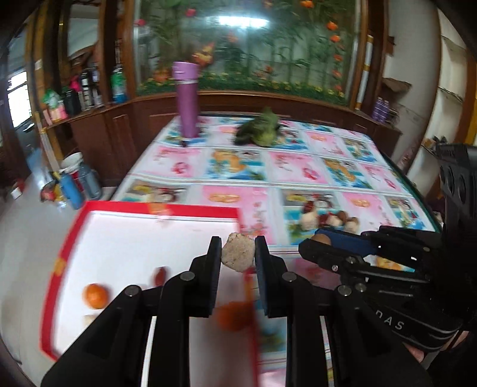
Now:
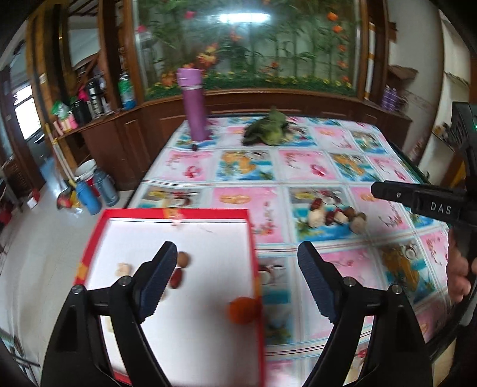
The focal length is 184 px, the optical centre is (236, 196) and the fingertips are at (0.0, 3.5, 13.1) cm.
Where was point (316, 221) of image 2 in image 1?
[308, 224]
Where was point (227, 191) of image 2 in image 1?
[216, 189]
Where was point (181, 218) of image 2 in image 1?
[167, 214]
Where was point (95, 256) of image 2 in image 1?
[74, 250]
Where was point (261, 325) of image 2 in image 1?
[253, 331]
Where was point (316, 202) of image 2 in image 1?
[308, 205]
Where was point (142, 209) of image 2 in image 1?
[126, 203]
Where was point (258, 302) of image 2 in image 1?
[250, 307]
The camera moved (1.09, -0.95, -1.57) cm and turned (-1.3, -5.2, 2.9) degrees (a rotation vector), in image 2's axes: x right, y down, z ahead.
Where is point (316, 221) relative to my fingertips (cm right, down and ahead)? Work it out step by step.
Match in image 1: (308, 224)
Lens distortion: too large to triangulate
Depth by eye ≈ 27.4 cm
Right of the camera ≈ 12.8 cm
Down from the camera ≈ 4.1 cm
From the fingertips = (right, down, depth) − fingertips = (12.8, 4.1, 27.4) − (0.0, 3.5, 13.1) = (12.8, 0.6, 14.3) cm
Between the fingers? no
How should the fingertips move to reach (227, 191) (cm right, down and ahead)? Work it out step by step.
Match in image 1: (216, 189)
Lens distortion: small
With the camera's turn undone = (216, 189) rotated by (1.3, 5.2, -2.9) degrees = (232, 185)
Parallax in y = 185 − 191 = -6 px, too small to triangulate
Depth by eye ≈ 36.0 cm
Right of the camera ≈ -1.9 cm
Down from the camera ≈ -0.9 cm
From the fingertips = (right, down, depth) − fingertips = (-1.9, -0.9, 36.0) − (0.0, 3.5, 13.1) = (-1.9, -4.4, 22.9) cm
Between the fingers? no
